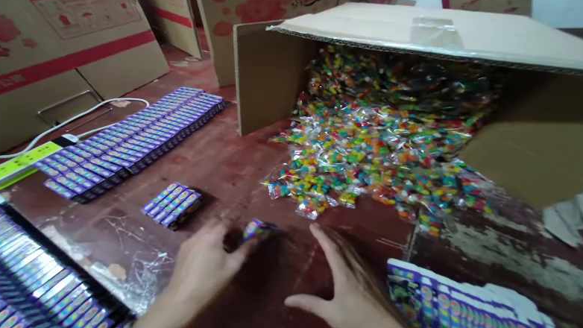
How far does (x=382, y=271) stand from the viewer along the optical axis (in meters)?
0.442

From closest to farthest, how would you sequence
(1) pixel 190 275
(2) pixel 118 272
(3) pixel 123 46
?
1. (1) pixel 190 275
2. (2) pixel 118 272
3. (3) pixel 123 46

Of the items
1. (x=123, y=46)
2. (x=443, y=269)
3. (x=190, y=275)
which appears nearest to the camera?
(x=190, y=275)

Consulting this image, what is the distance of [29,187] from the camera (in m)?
0.488

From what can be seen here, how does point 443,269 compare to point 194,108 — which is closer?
point 443,269

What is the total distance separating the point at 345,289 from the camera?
1.070ft

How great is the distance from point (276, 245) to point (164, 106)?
54.5 cm

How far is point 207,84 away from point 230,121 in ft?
0.927

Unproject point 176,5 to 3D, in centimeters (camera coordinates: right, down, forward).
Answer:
(-41.9, -76.6, 68.9)

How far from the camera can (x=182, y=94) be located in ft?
2.125

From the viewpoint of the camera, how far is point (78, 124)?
1.979ft

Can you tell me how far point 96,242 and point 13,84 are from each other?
511 millimetres

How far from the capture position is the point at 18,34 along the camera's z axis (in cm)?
39.6

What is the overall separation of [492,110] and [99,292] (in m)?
0.848

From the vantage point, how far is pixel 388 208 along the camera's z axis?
513 mm

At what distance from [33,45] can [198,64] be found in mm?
522

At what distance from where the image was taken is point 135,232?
442 millimetres

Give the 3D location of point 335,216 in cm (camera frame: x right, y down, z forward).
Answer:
(7.9, 12.4, 49.2)

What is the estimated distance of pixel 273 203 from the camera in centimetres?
49.6

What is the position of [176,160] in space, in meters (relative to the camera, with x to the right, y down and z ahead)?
(-0.281, -0.015, 0.550)

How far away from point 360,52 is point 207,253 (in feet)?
1.927

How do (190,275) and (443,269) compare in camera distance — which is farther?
(443,269)
